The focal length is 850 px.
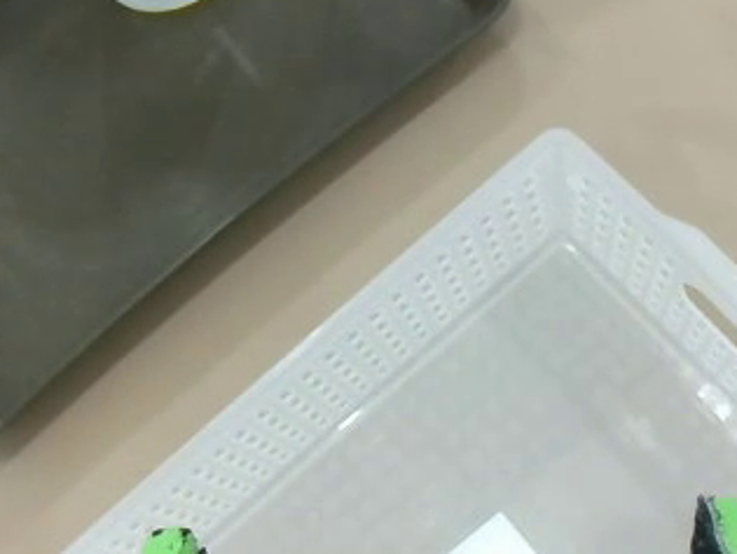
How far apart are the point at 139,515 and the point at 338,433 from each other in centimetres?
10.3

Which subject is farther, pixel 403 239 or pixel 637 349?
pixel 403 239

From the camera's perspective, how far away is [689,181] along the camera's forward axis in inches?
15.47

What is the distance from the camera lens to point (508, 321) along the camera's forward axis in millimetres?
388

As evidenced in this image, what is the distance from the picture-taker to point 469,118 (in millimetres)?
432

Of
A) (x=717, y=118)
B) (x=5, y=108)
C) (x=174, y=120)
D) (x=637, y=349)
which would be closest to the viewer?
(x=637, y=349)

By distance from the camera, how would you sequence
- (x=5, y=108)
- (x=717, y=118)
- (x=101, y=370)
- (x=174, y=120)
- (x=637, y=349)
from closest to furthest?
1. (x=637, y=349)
2. (x=717, y=118)
3. (x=101, y=370)
4. (x=174, y=120)
5. (x=5, y=108)

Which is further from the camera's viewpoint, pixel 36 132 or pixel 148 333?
pixel 36 132

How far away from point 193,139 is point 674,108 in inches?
10.20

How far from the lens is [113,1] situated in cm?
52.1

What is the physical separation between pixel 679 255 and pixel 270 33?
27.8cm

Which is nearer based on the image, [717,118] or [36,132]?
[717,118]

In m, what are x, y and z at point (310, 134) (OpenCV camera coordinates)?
(-0.032, -0.076, 0.446)

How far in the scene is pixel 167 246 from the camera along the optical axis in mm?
443

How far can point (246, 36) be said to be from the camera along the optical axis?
0.481 m

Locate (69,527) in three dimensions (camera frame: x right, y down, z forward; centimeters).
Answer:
(-15.7, 12.7, 40.8)

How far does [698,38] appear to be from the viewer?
1.371 feet

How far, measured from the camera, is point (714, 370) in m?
0.345

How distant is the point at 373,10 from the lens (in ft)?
1.530

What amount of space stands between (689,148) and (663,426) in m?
0.141

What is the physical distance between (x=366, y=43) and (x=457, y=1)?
0.183 ft

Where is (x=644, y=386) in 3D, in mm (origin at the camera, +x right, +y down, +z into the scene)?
(123, 49, 363)

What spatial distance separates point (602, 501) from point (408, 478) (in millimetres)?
88
